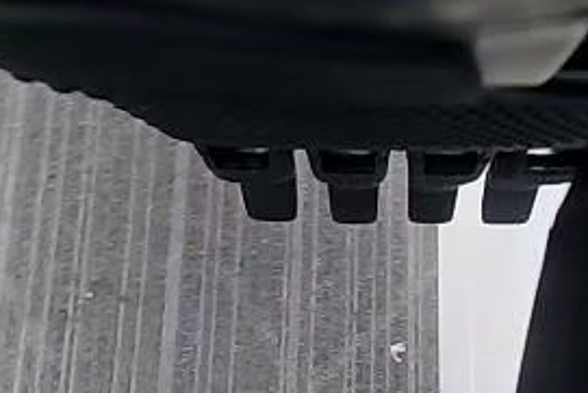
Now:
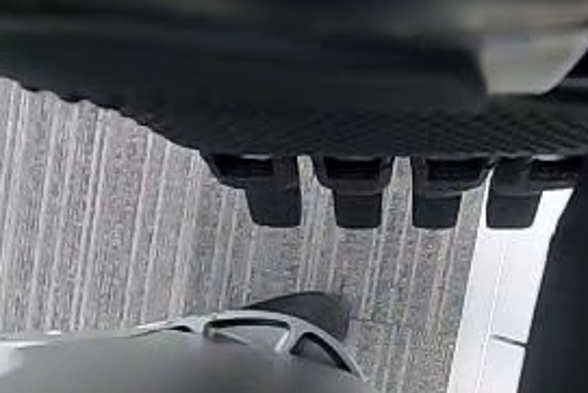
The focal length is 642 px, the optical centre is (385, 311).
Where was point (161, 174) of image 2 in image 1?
[133, 360]
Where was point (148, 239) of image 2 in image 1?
out of view
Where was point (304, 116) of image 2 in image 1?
on the gripper
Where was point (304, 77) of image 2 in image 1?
on the gripper
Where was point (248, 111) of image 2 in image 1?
on the gripper
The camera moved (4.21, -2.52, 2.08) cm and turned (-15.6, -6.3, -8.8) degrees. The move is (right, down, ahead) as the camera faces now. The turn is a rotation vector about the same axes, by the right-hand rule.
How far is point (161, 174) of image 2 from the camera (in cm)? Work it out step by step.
In image 1: (133, 360)
Lens distortion: small
Without the rotation = (133, 360) rotated by (15.6, 6.3, 8.8) degrees = (216, 152)
Disparity in x = 216 - 161 = 55 px
Pixels from centre = 216 - 385 = -169 px
Depth = (focal length * move right - pixels from centre * move ahead) / disparity = (642 * 4.21 - (-169) * 2.08) / 55 = (2702.82 - (-351.52)) / 55 = 3054.34 / 55 = 55.5 cm
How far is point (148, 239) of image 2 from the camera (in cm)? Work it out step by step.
In image 1: out of view, so can't triangulate
Estimated depth ~ 57.0 cm
